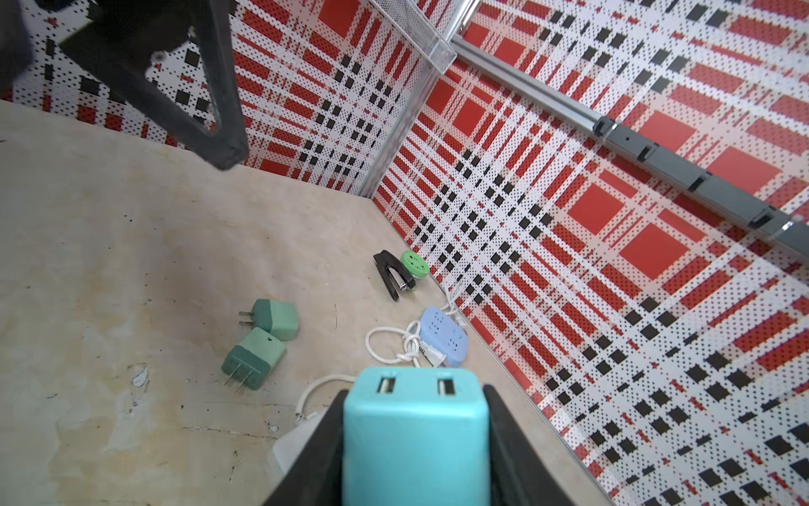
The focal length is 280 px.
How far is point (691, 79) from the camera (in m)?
0.47
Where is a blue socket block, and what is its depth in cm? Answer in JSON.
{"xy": [414, 413], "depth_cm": 7.5}
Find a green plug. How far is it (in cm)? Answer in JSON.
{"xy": [251, 361], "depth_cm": 27.7}
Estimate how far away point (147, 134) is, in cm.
52.0
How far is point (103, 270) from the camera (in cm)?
28.6
